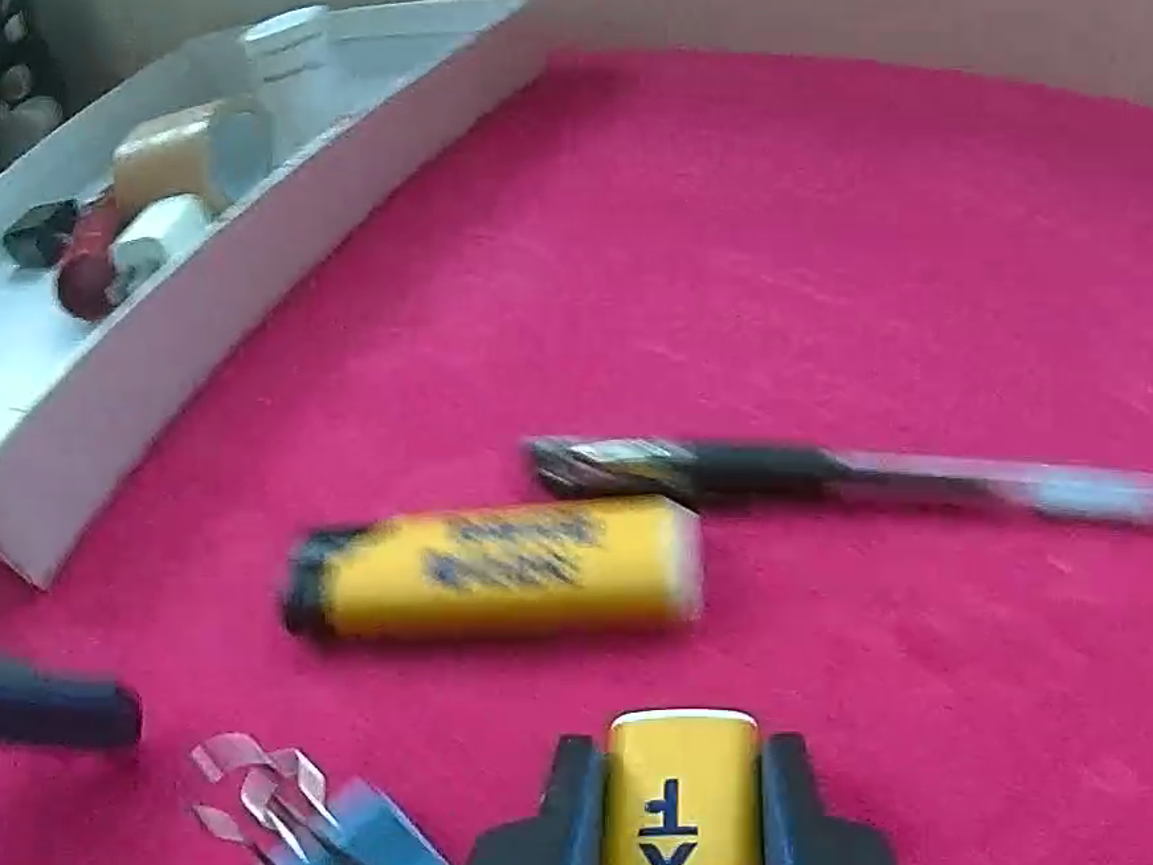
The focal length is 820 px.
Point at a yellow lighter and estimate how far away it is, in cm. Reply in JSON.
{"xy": [588, 562], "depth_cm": 14.1}
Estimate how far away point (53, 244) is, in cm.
26.6
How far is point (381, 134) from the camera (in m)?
0.237
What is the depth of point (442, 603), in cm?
14.2
